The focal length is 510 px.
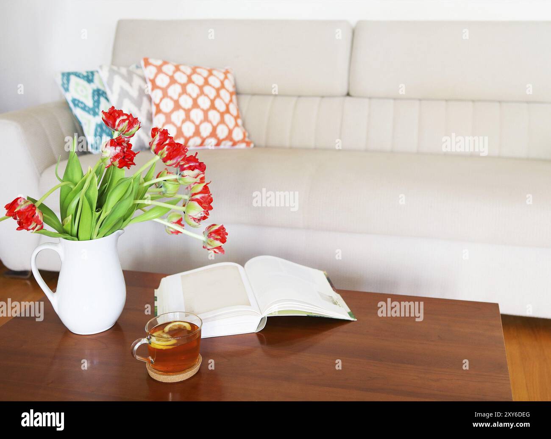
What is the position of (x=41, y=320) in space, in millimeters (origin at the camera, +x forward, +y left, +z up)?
(881, 401, -174)

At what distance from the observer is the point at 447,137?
6.20ft

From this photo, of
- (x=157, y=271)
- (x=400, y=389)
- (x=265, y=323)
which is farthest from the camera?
(x=157, y=271)

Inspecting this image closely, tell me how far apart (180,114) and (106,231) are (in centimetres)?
112

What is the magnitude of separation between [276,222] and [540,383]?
0.80 metres

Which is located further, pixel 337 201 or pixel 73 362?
pixel 337 201

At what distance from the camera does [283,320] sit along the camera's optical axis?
889 mm

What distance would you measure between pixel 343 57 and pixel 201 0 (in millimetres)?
788

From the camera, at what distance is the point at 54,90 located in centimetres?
262

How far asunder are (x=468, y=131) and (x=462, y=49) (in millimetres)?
312

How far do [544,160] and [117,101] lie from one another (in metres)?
1.54

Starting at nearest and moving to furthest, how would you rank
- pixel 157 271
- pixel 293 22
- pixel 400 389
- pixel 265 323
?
pixel 400 389, pixel 265 323, pixel 157 271, pixel 293 22

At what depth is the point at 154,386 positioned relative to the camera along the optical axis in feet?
2.29

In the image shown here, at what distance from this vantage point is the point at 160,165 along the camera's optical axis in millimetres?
1652

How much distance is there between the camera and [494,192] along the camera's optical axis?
1.42 metres

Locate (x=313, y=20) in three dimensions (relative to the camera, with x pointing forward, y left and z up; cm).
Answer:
(211, -15, 82)

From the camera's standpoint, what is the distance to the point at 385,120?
195cm

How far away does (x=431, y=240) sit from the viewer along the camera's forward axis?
1495 mm

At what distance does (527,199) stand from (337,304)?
76 centimetres

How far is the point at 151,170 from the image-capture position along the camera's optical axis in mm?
857

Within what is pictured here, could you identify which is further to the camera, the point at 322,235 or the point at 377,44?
the point at 377,44

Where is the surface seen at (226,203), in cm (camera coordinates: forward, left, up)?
(154, 15, 5)

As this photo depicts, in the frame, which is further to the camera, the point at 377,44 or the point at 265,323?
the point at 377,44
